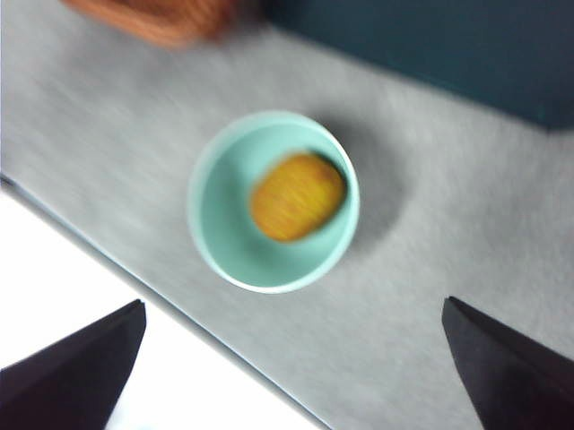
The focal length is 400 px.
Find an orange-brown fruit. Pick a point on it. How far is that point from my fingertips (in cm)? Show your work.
Where the fingertips would meet: pixel (297, 310), depth: about 12.3 cm
Orange-brown fruit: pixel (297, 197), depth: about 27.3 cm
Ahead = object depth - fingertip depth = 27.3 - 12.3 = 15.0 cm
Right of the fingertips: about 0.1 cm
Down from the fingertips: about -4.1 cm
Total distance = sqrt(ahead^2 + right^2 + down^2) = sqrt(15.0^2 + 0.1^2 + (-4.1)^2) = 15.6 cm
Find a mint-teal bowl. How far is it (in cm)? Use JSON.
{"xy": [221, 224], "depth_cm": 30.5}
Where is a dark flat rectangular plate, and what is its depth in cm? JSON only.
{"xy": [431, 45], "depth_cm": 29.1}
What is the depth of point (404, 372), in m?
0.280
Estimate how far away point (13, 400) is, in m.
0.073
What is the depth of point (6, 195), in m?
0.430
